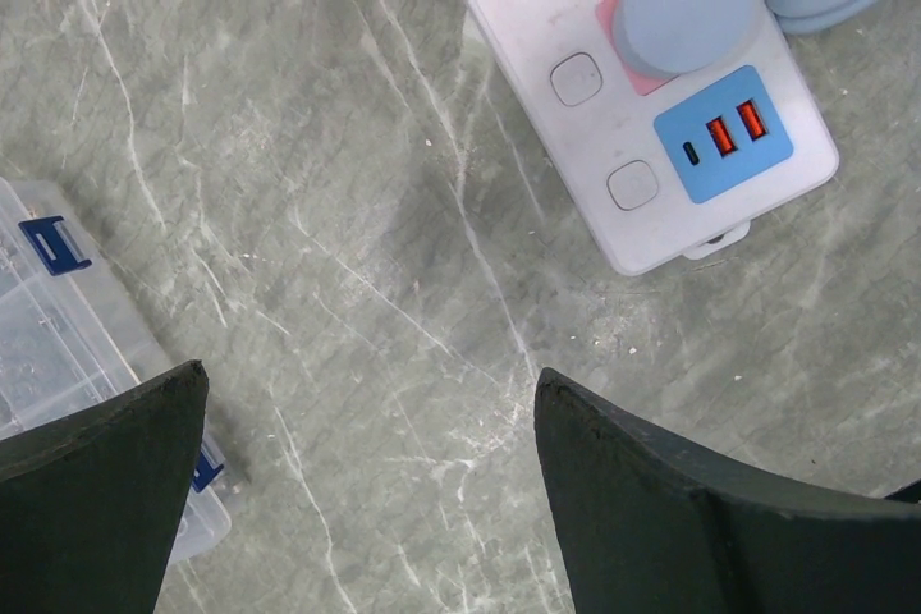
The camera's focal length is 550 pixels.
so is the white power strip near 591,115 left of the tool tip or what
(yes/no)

No.

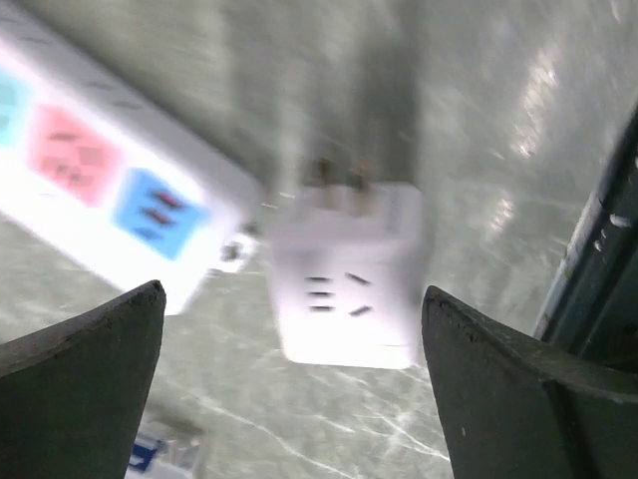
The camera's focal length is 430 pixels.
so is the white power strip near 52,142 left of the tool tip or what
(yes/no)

Yes.

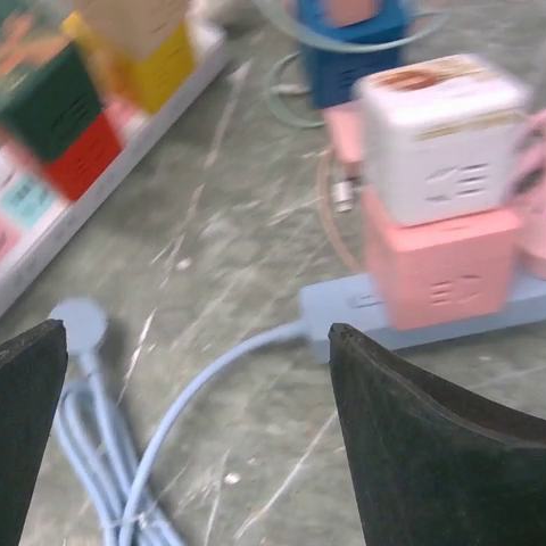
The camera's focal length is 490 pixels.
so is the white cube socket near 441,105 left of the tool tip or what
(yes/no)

No.

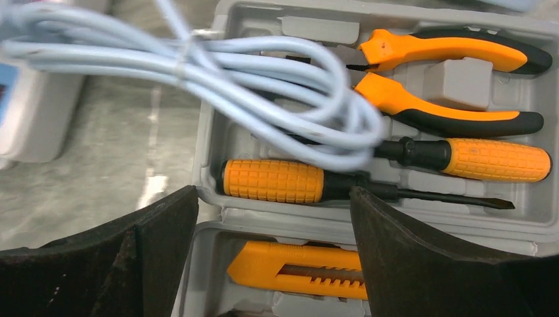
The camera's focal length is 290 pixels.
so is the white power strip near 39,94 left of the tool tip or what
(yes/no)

Yes.

